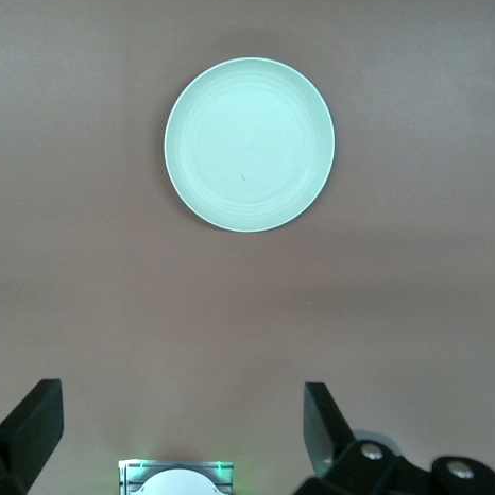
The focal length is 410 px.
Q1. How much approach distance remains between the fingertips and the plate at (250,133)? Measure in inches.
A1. Around 16.2 inches

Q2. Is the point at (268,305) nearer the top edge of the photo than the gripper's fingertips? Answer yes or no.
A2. Yes

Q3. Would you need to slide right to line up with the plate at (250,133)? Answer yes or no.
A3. Yes

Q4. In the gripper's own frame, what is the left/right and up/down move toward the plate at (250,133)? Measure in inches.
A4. 2.5 inches to the right, then 6.3 inches up

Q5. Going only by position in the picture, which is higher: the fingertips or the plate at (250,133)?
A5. The plate at (250,133)

